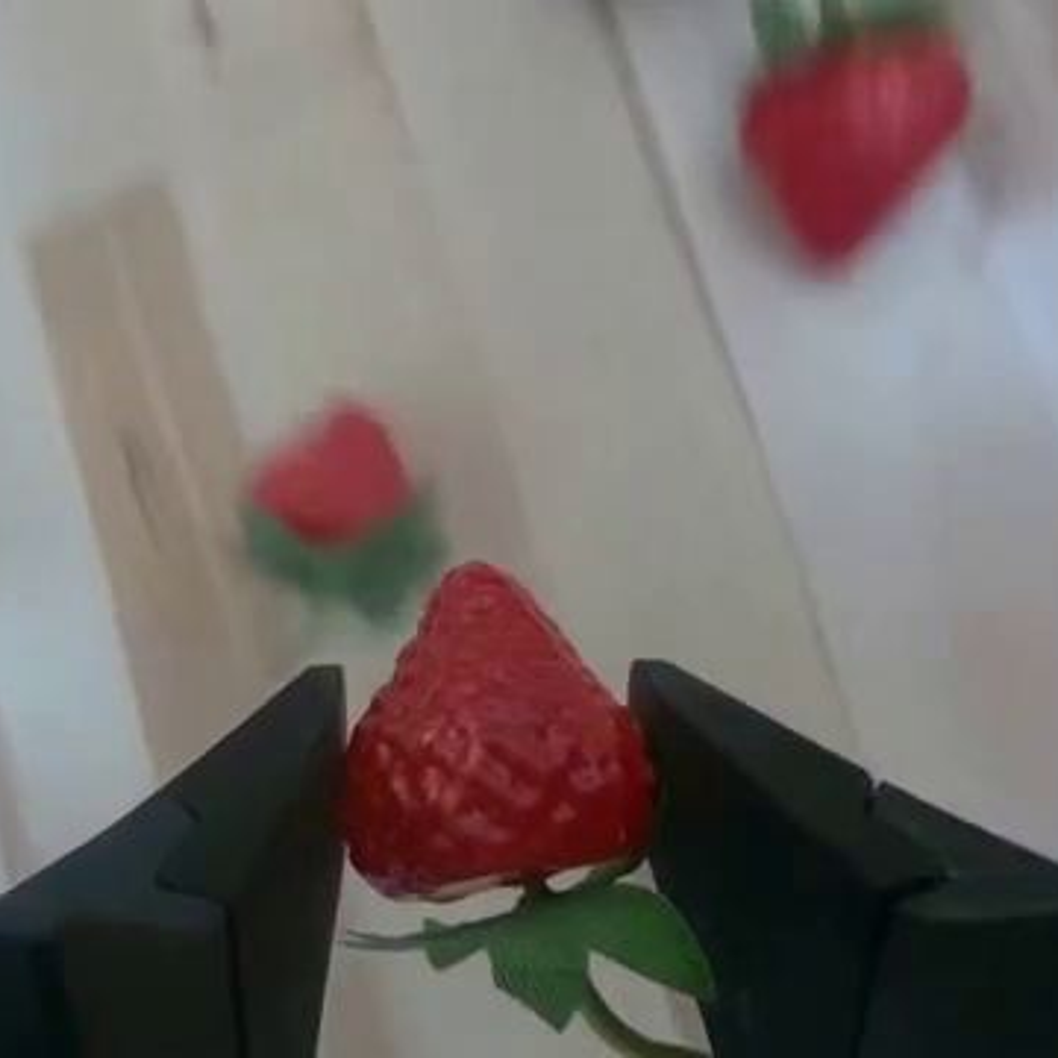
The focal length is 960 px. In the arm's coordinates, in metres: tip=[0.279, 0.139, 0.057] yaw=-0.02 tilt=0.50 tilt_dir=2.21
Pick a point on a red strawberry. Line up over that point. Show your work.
Red strawberry: pixel (492, 765)
Spot straight below the gripper: (490, 697)
Offset right in the image ~ 0.005 m
Offset up in the image ~ -0.004 m
Image right, in the arm's axes = (cos(yaw), sin(yaw)) = (cos(-0.02), sin(-0.02)) = (1.000, -0.020)
Image up, in the arm's axes = (-sin(yaw), cos(yaw)) = (0.020, 1.000)
Move = offset right * image right + offset up * image up = 0.005 * (1.000, -0.020) + (-0.004) * (0.020, 1.000) = (0.005, -0.004) m
New position = tip + move = (0.279, 0.139) + (0.005, -0.004) = (0.284, 0.135) m
Distance to move = sqrt(0.005**2 + (-0.004)**2) = 0.006 m
Lined up before the move (within 0.02 m)? 0.006 < 0.02, so yes
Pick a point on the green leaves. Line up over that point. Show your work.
Green leaves: pixel (574, 938)
Spot straight below the gripper: (490, 697)
Offset right in the image ~ 0.011 m
Offset up in the image ~ -0.022 m
Image right, in the arm's axes = (cos(yaw), sin(yaw)) = (cos(-0.02), sin(-0.02)) = (1.000, -0.020)
Image up, in the arm's axes = (-sin(yaw), cos(yaw)) = (0.020, 1.000)
Move = offset right * image right + offset up * image up = 0.011 * (1.000, -0.020) + (-0.022) * (0.020, 1.000) = (0.011, -0.022) m
New position = tip + move = (0.279, 0.139) + (0.011, -0.022) = (0.290, 0.117) m
Distance to move = sqrt(0.011**2 + (-0.022)**2) = 0.025 m
Lined up before the move (within 0.02 m)? 0.025 >= 0.02, so no
